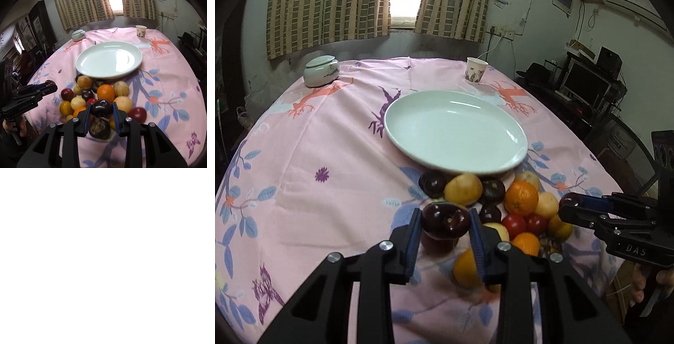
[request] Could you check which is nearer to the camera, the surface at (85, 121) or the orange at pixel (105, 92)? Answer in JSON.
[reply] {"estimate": "surface at (85, 121)"}
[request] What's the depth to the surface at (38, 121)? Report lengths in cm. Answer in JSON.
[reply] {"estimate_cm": 17.6}
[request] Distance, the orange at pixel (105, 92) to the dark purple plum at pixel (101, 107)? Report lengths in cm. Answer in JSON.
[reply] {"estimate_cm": 7.0}
